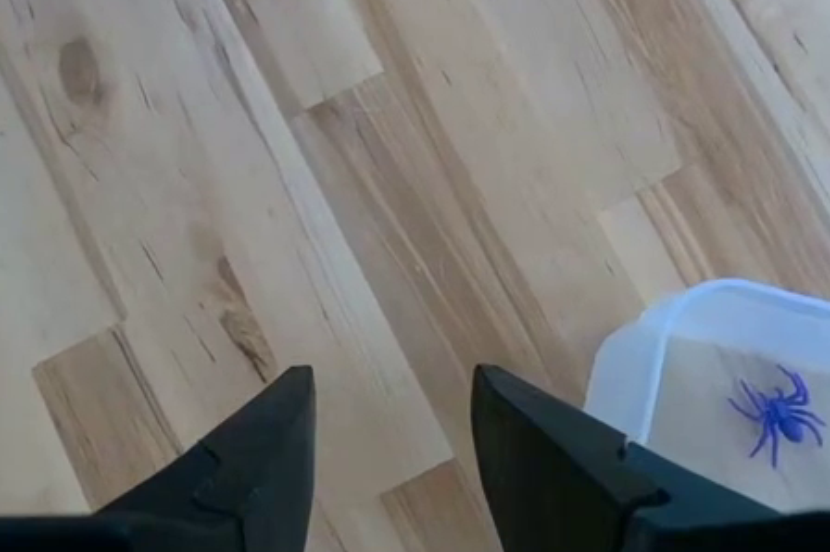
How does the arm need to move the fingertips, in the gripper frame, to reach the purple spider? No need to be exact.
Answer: Right: 15 centimeters / down: 6 centimeters / forward: 9 centimeters.
